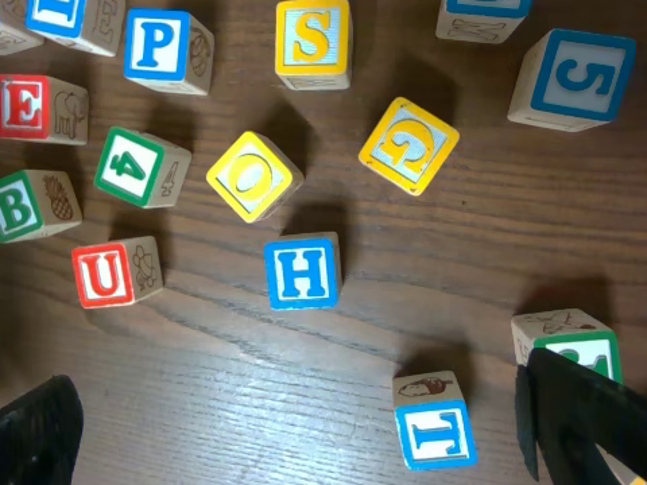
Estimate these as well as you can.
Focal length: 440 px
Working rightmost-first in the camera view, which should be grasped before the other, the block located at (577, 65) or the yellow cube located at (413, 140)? the block
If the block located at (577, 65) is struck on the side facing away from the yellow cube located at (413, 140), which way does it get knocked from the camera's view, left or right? left
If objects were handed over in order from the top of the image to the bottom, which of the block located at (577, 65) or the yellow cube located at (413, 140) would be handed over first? the block
